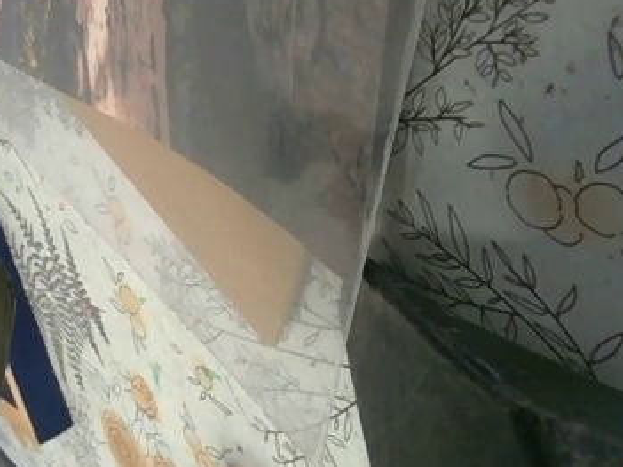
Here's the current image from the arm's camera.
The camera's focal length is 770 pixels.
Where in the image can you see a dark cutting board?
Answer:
I can't tell, because I don't see any dark cutting board.
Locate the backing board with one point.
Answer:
<201, 219>
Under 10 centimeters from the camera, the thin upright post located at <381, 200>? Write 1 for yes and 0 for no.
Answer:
This photo doesn't show any thin upright post.
